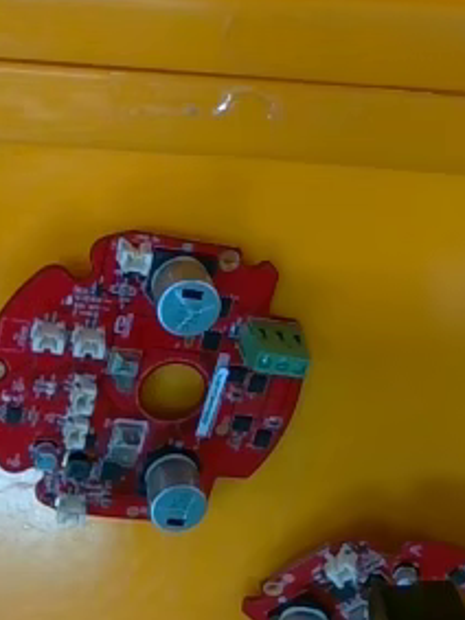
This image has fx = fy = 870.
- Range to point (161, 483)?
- around 24.8 centimeters
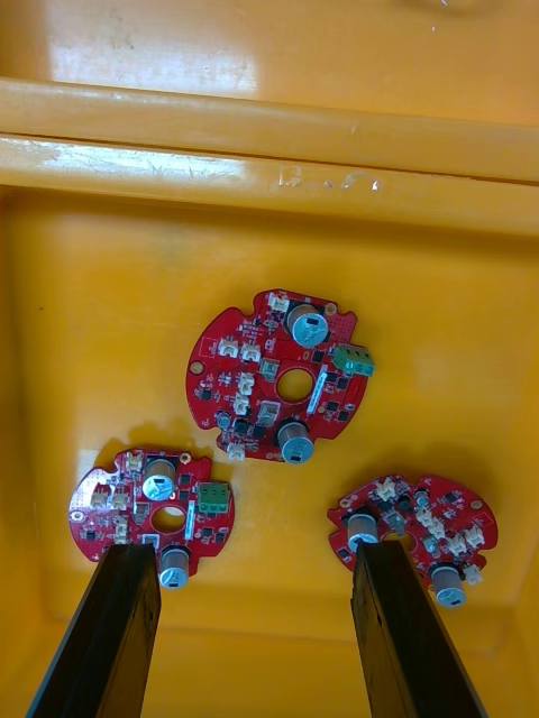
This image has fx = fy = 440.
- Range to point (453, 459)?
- around 24.3 centimeters
